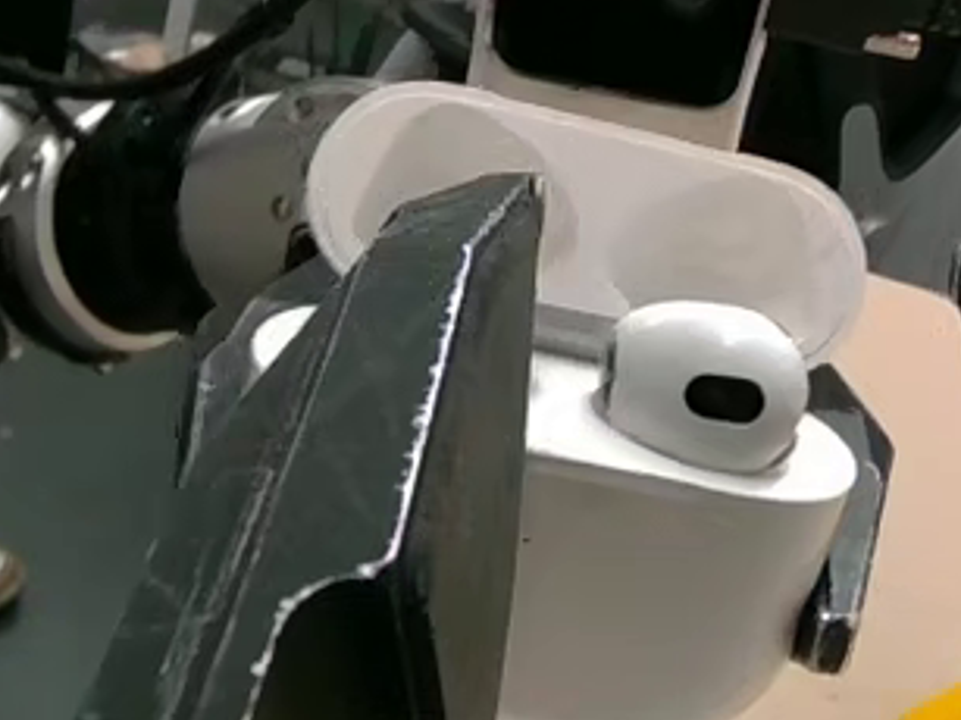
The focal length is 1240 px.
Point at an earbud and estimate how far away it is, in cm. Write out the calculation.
Position in the image: (702, 377)
Edge pixels: (609, 350), (802, 414)
Span in pixels = √((802 - 609)² + (414 - 350)²) = 203 px
True span ≈ 1.8 cm
Distance = focal length · true span / span in pixels = 1240 · 1.8 / 203 = 11.0 cm
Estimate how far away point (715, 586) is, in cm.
11.2
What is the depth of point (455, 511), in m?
0.06
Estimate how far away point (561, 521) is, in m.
0.11
